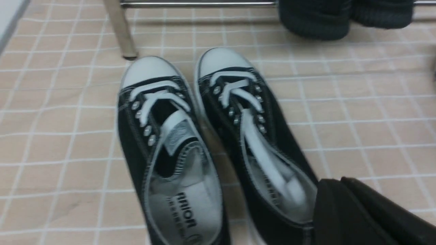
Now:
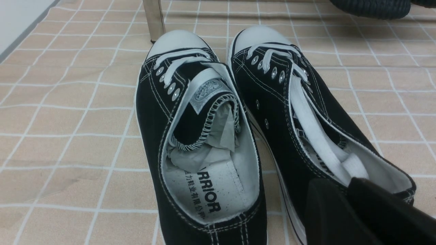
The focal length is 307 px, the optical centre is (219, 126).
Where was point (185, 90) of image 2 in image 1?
[159, 136]
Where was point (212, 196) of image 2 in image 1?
[188, 213]
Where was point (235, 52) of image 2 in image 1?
[201, 76]
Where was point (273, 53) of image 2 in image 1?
[230, 91]
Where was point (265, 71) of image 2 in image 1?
[224, 107]
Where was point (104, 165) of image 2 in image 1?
[97, 188]
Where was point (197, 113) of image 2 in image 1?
[170, 154]
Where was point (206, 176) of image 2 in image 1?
[183, 196]
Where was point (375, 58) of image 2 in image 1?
[325, 65]
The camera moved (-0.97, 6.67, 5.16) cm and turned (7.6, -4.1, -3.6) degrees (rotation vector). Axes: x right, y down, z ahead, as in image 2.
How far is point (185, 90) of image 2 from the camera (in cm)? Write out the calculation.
In image 1: (159, 136)
Lens distortion: small
Without the rotation = (159, 136) rotated by (-7.6, 4.1, 3.6) degrees = (179, 174)
Parallax in y = 174 − 90 = 84 px
Pixels from centre = 174 − 126 = 48 px
Depth = (focal length × move down − pixels from centre × move ahead) / parallax = (307 × 6.67 − 48 × 5.16) / 84 = (2047.69 − 247.68) / 84 = 1800.01 / 84 = 21.4 cm
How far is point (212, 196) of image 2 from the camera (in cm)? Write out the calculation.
In image 1: (188, 213)
Lens distortion: small
Without the rotation = (188, 213) rotated by (-7.6, 4.1, 3.6) degrees = (202, 257)
Parallax in y = 257 − 196 = 61 px
Pixels from centre = 257 − 126 = 131 px
Depth = (focal length × move down − pixels from centre × move ahead) / parallax = (307 × 6.67 − 131 × 5.16) / 61 = (2047.69 − 675.96) / 61 = 1371.73 / 61 = 22.5 cm
